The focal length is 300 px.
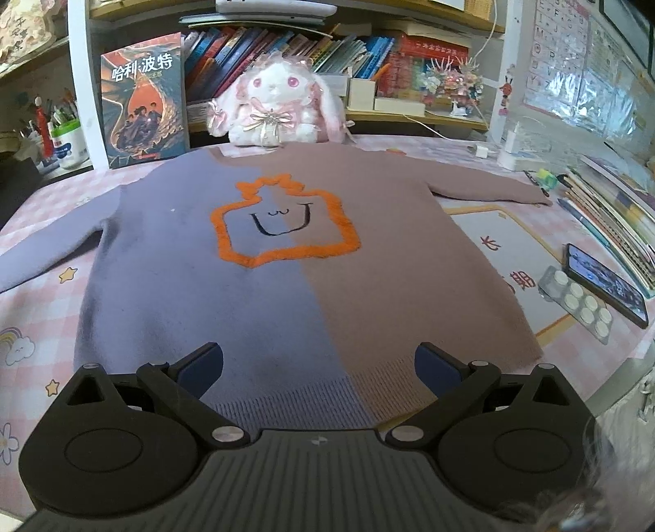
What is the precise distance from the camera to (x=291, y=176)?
0.385 metres

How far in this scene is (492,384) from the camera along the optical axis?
0.072 meters

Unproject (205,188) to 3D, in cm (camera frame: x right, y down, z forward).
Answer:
(-13.9, -10.6, 35.5)

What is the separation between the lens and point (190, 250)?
0.879 feet

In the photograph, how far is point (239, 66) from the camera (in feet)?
1.639

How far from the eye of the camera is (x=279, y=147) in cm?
47.5

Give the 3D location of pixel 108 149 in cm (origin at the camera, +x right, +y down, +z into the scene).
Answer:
(-38.1, -22.5, 43.3)

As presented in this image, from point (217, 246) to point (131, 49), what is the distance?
17.22 inches

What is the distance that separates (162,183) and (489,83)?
77.9 cm

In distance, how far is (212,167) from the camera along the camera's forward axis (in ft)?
1.319

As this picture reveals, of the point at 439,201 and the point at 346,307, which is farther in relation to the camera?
the point at 439,201

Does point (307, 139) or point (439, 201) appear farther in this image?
point (307, 139)

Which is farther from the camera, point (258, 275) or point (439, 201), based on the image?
point (439, 201)

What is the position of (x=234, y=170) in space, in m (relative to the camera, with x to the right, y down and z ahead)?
(-0.114, -0.142, 0.402)

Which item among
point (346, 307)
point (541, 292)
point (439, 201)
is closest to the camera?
point (346, 307)

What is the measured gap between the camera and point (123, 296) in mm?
221

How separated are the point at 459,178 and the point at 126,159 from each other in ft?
1.885

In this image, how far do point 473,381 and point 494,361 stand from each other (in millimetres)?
151

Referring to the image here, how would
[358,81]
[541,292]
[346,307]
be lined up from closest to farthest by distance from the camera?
[346,307]
[541,292]
[358,81]

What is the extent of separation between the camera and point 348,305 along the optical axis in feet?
0.749

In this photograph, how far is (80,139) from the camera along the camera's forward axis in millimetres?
467

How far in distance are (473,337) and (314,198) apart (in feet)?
0.744

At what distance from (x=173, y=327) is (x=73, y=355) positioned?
99 millimetres
